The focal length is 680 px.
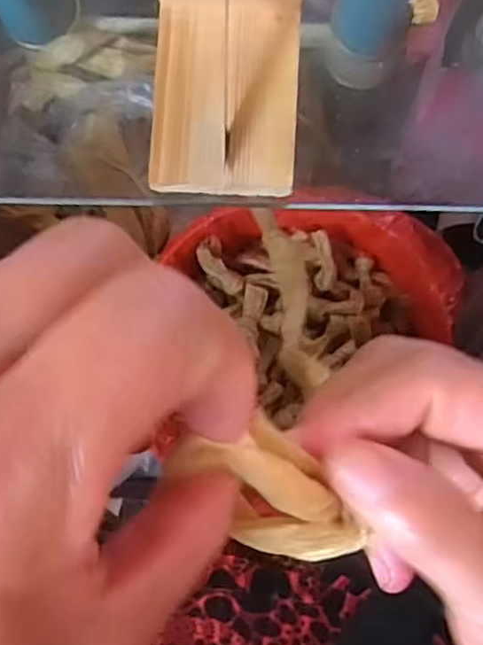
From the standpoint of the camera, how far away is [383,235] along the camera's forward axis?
1.845ft

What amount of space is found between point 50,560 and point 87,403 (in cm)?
2.4

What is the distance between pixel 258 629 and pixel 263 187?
218mm

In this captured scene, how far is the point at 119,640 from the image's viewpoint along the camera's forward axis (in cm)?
12.2

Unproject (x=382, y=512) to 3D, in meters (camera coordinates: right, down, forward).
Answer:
(0.033, 0.045, 0.159)

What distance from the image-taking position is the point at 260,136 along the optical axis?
0.358 meters

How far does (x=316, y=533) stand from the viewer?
0.540 ft

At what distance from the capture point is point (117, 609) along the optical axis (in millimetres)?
121

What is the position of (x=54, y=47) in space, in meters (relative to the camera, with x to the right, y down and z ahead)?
(-0.187, -0.273, 0.692)

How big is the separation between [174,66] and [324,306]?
278 millimetres

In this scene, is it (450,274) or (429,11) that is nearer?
(429,11)

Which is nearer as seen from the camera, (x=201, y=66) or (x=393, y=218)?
(x=201, y=66)

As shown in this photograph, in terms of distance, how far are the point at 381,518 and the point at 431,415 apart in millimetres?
27

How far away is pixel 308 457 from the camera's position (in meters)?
0.162

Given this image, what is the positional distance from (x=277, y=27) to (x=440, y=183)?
0.117m

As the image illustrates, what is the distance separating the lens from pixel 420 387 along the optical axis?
6.46 inches

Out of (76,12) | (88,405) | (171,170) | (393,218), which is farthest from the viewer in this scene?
(76,12)

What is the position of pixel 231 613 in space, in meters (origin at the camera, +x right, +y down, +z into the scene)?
(-0.005, 0.141, 0.324)

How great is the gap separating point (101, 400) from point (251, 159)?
0.279 metres

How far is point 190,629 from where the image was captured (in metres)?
0.300

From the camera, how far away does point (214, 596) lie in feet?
1.090

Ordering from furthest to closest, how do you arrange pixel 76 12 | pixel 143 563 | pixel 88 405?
1. pixel 76 12
2. pixel 143 563
3. pixel 88 405

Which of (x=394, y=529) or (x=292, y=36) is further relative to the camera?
(x=292, y=36)
